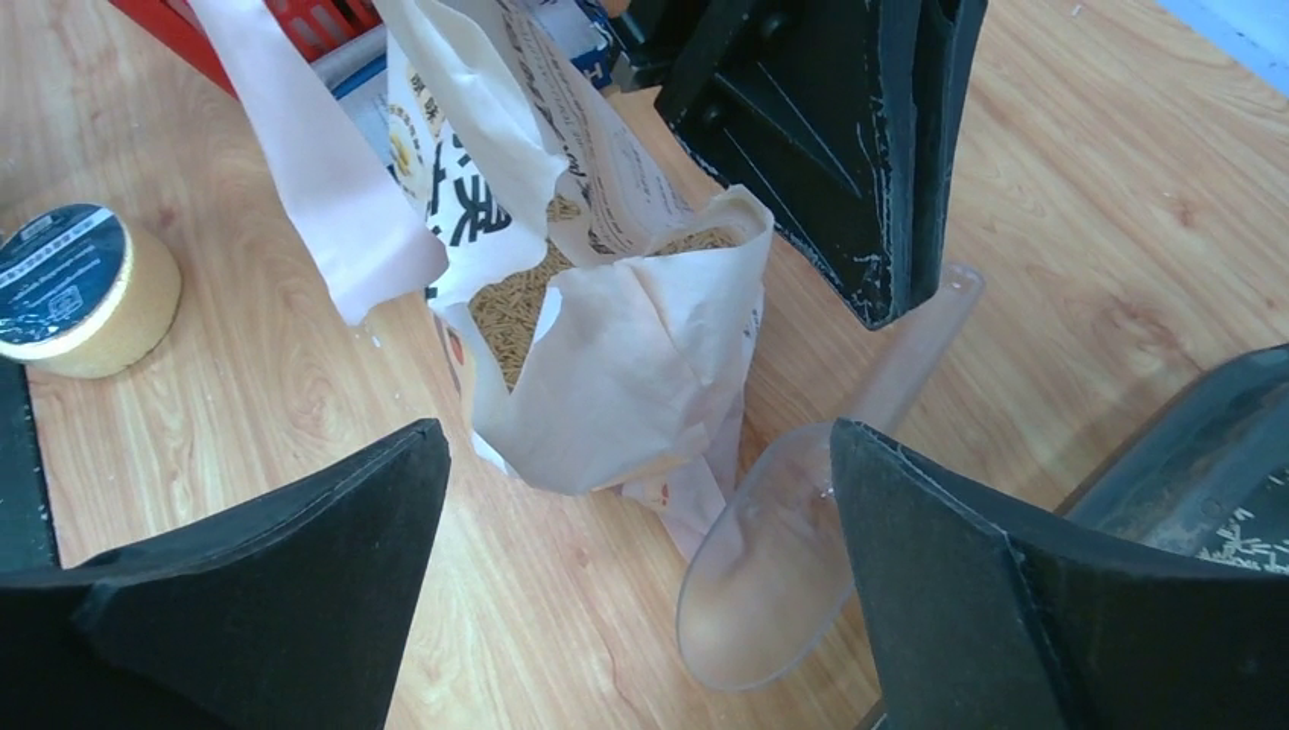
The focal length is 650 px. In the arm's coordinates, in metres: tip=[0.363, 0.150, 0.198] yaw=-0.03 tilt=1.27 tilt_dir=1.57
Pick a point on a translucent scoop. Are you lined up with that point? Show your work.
Translucent scoop: pixel (766, 589)
Where the gripper would land, going straight down: (670, 540)
Gap right in the image ≈ 0.045 m
Gap up in the image ≈ -0.023 m
Image right, in the arm's axes = (cos(yaw), sin(yaw)) = (cos(-0.03), sin(-0.03)) = (1.000, -0.030)
Image up, in the arm's axes = (-sin(yaw), cos(yaw)) = (0.030, 1.000)
Move = gap right × image right + gap up × image up = 0.045 × (1.000, -0.030) + (-0.023) × (0.030, 1.000) = (0.044, -0.024) m
Target = tip + move = (0.363, 0.150) + (0.044, -0.024) = (0.407, 0.126) m
Length of the move = √(0.044² + (-0.024)²) = 0.050 m
Lined up (within 0.02 m)? 0.050 ≥ 0.02, so no
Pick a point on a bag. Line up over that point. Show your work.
Bag: pixel (598, 292)
Where the gripper would land, going straight down: (670, 540)
Gap right in the image ≈ -0.001 m
Gap up in the image ≈ 0.030 m
Image right, in the arm's axes = (cos(yaw), sin(yaw)) = (cos(-0.03), sin(-0.03)) = (1.000, -0.030)
Image up, in the arm's axes = (-sin(yaw), cos(yaw)) = (0.030, 1.000)
Move = gap right × image right + gap up × image up = -0.001 × (1.000, -0.030) + 0.030 × (0.030, 1.000) = (0.000, 0.030) m
Target = tip + move = (0.363, 0.150) + (0.000, 0.030) = (0.363, 0.180) m
Length of the move = √(0.000² + 0.030²) = 0.030 m
Lined up already (within 0.02 m)? 0.030 ≥ 0.02, so no
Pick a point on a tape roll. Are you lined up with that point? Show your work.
Tape roll: pixel (91, 282)
Where the gripper would land, going straight down: (670, 540)
Gap right in the image ≈ -0.337 m
Gap up in the image ≈ 0.148 m
Image right, in the arm's axes = (cos(yaw), sin(yaw)) = (cos(-0.03), sin(-0.03)) = (1.000, -0.030)
Image up, in the arm's axes = (-sin(yaw), cos(yaw)) = (0.030, 1.000)
Move = gap right × image right + gap up × image up = -0.337 × (1.000, -0.030) + 0.148 × (0.030, 1.000) = (-0.333, 0.158) m
Target = tip + move = (0.363, 0.150) + (-0.333, 0.158) = (0.030, 0.308) m
Length of the move = √((-0.333)² + 0.158²) = 0.369 m
Lined up (within 0.02 m)? 0.369 ≥ 0.02, so no
